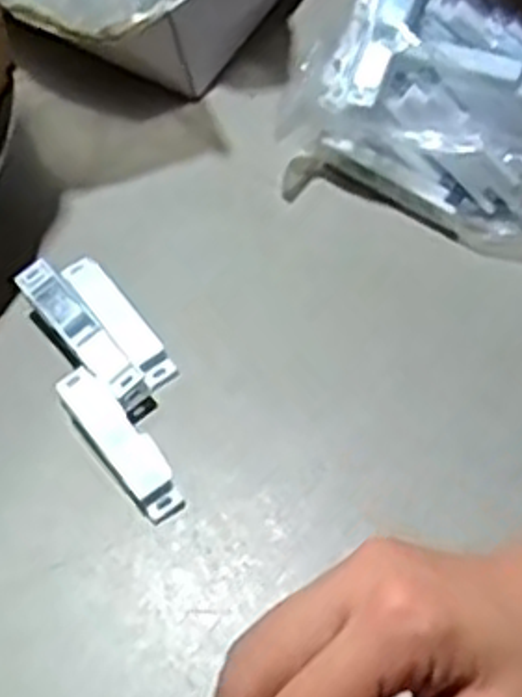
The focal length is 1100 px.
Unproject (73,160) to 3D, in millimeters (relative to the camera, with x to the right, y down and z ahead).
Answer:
(-117, -117, 704)

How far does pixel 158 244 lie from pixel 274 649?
359mm

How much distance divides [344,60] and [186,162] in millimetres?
115

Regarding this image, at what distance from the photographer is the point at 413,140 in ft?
2.090

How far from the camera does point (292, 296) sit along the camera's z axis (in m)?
0.629

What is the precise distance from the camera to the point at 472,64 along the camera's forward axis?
0.639m

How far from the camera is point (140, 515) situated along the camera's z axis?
22.60 inches

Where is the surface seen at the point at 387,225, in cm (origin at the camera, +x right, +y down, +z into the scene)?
(7.5, -7.3, 65.2)

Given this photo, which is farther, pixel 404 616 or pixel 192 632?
pixel 192 632

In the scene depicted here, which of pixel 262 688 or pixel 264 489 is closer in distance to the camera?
pixel 262 688

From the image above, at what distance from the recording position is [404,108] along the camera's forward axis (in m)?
0.633

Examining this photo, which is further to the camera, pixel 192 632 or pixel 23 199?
pixel 23 199

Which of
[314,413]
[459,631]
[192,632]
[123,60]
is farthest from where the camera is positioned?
[123,60]

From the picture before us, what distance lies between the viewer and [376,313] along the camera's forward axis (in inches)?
24.66

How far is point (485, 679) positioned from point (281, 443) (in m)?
0.287

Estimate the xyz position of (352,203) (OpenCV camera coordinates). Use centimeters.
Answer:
(5.5, -8.6, 66.0)

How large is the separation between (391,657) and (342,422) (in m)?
0.292

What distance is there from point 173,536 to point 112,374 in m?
0.091

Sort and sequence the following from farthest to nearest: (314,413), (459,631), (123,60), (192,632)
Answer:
1. (123,60)
2. (314,413)
3. (192,632)
4. (459,631)

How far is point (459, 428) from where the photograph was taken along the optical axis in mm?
597

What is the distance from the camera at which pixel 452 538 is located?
568 mm

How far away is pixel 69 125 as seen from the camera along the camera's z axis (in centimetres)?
69.8

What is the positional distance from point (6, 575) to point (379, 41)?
355mm
